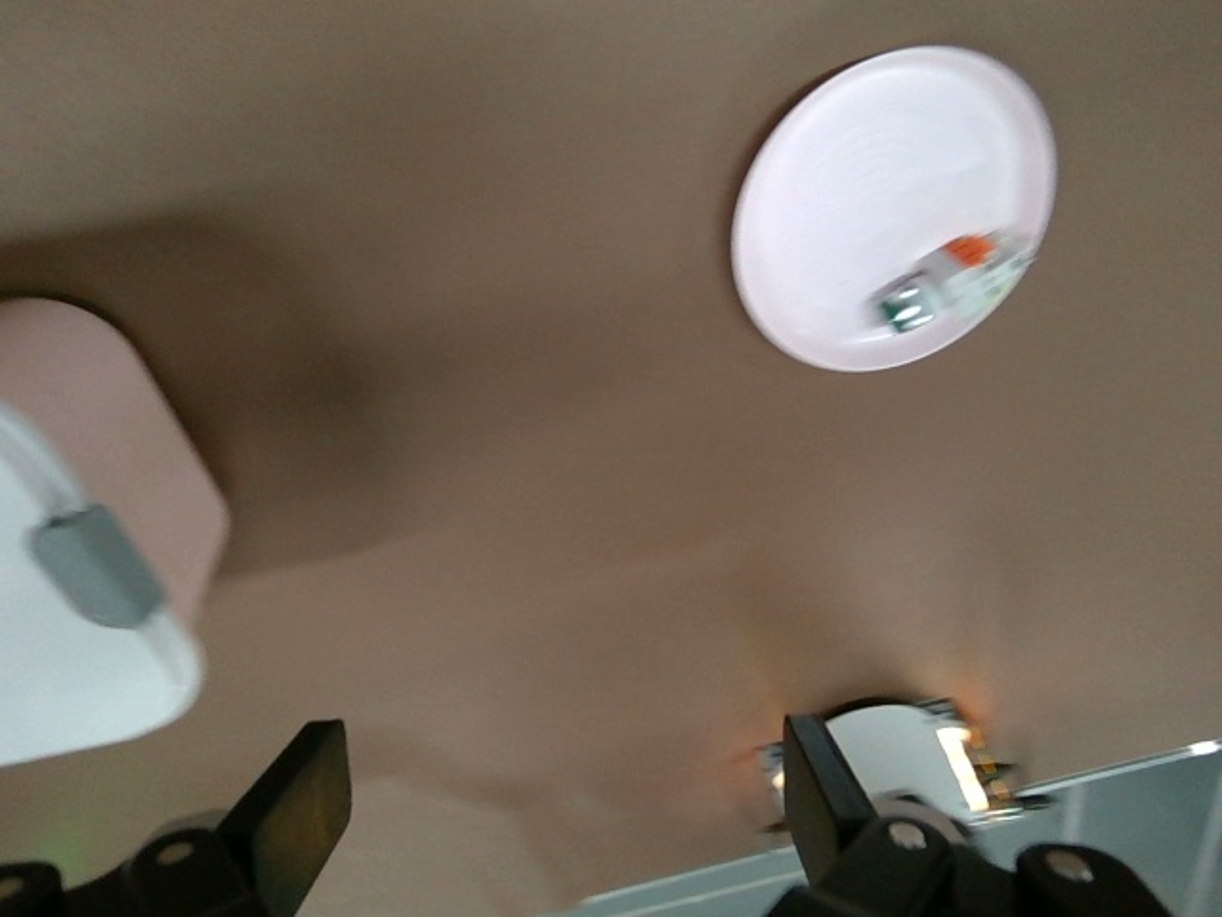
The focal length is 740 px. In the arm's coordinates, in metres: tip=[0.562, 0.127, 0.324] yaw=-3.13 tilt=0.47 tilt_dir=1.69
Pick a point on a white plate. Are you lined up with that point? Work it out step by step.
White plate: at (923, 148)
Where the gripper would land: (561, 257)
Gap right in the image ≈ 0.207 m
Gap up in the image ≈ 0.059 m
Image right, in the arm's axes = (cos(yaw), sin(yaw)) = (cos(-3.13), sin(-3.13)) = (-1.000, -0.012)
Image up, in the arm's axes = (-sin(yaw), cos(yaw)) = (0.012, -1.000)
Move = gap right · image right + gap up · image up = 0.207 · (-1.000, -0.012) + 0.059 · (0.012, -1.000) = (-0.206, -0.061) m
Goal = tip + move = (0.562, 0.127) + (-0.206, -0.061) = (0.356, 0.066) m
Distance to move = √((-0.206)² + (-0.061)²) = 0.215 m
Lined up (within 0.02 m)? 0.215 ≥ 0.02, so no
